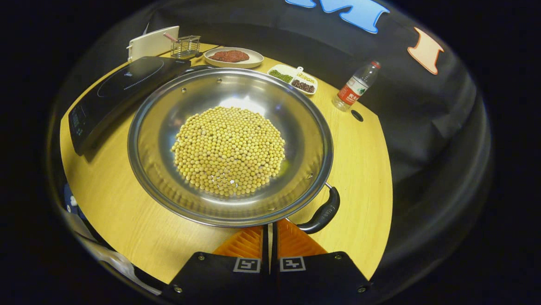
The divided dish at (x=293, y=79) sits 41 centimetres from the camera.
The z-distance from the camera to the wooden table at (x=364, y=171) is 29 centimetres.
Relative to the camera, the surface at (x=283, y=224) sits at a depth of 12 centimetres.
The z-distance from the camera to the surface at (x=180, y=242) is 13 centimetres.
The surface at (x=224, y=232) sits 16 centimetres from the camera.
